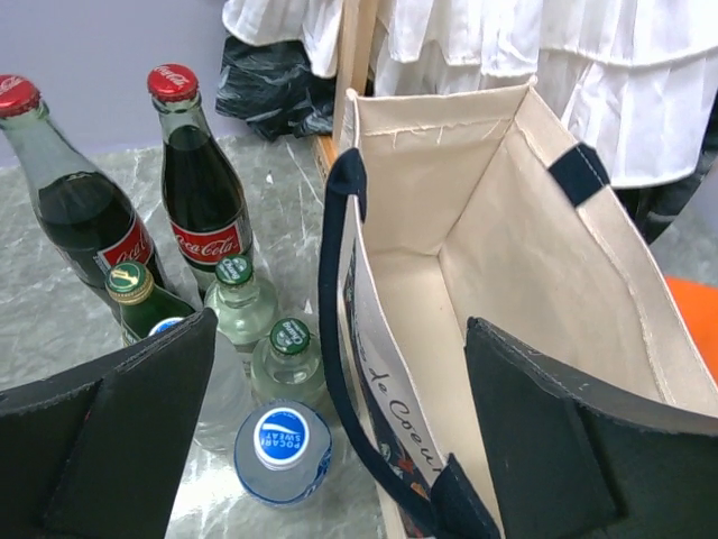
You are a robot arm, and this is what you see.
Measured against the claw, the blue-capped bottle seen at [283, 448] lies left.
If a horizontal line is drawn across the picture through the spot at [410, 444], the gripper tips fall above it.
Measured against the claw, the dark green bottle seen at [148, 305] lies left.
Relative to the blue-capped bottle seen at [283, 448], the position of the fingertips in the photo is higher.
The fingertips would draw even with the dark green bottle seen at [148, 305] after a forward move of 0.09 m.
